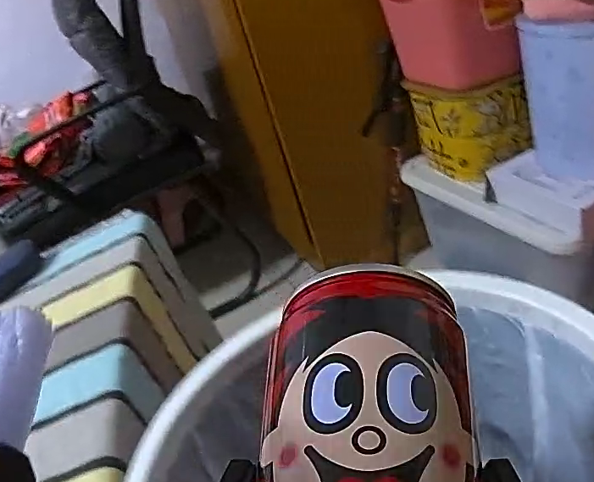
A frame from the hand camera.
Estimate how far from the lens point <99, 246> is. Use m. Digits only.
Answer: 0.470
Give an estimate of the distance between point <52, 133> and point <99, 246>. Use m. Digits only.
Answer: 0.513
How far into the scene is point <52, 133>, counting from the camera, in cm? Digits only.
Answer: 86.1
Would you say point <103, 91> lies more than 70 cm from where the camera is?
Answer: yep
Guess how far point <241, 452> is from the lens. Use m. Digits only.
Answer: 0.259
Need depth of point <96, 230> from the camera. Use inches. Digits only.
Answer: 20.0
